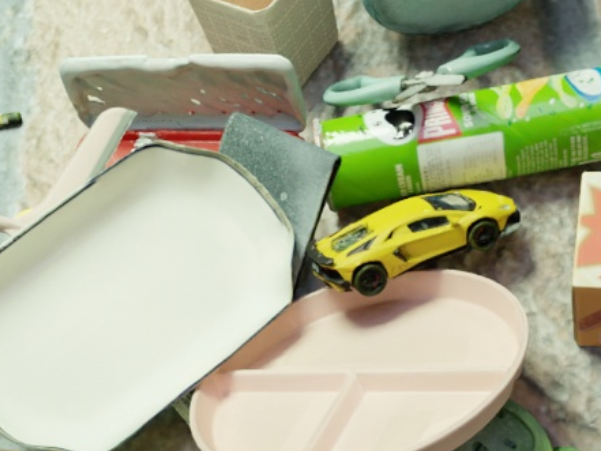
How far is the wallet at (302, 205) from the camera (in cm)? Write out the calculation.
Edge pixels: (337, 156), (295, 294)
Physical span ≈ 10.8 cm
Apparent span = √((337 - 295)² + (294 - 156)²) = 144 px
Focal length ≈ 1250 px
Depth = focal length · physical span / apparent span = 1250 · 10.8 / 144 = 93.8 cm
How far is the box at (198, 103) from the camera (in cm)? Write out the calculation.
Edge pixels: (75, 111), (304, 101)
Physical span ≈ 18.1 cm
Apparent span = √((304 - 75)² + (111 - 101)²) = 229 px
Depth = focal length · physical span / apparent span = 1250 · 18.1 / 229 = 98.8 cm
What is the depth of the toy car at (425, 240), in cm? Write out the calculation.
Edge pixels: (318, 278), (509, 197)
Physical span ≈ 14.8 cm
Apparent span = √((509 - 318)² + (278 - 197)²) = 207 px
Depth = focal length · physical span / apparent span = 1250 · 14.8 / 207 = 89.4 cm
